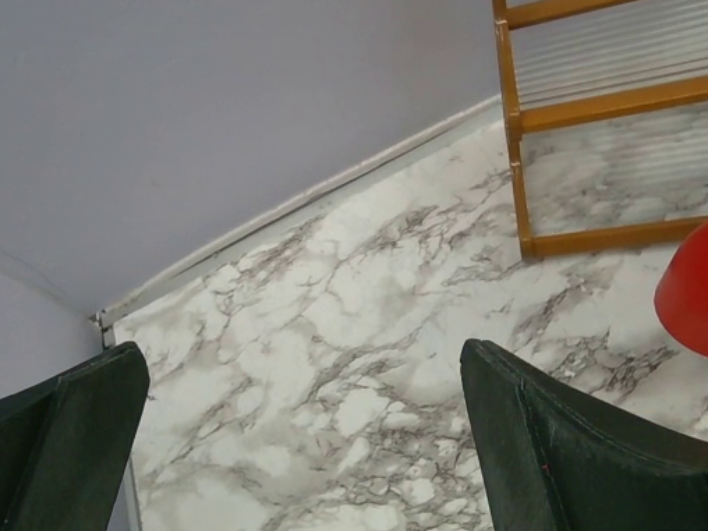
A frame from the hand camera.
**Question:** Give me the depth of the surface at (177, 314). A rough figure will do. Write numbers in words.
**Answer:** six hundred seventy-six millimetres

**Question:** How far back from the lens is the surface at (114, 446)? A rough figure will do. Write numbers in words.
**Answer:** one hundred twenty-two millimetres

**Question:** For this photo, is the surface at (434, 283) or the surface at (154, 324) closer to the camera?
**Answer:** the surface at (434, 283)

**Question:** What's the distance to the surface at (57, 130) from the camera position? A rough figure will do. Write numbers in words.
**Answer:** five hundred twenty-four millimetres

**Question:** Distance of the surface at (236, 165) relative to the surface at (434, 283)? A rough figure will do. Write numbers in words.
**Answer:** two hundred sixty-six millimetres

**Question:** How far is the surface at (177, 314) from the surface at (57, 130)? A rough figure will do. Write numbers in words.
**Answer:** two hundred fifty-six millimetres

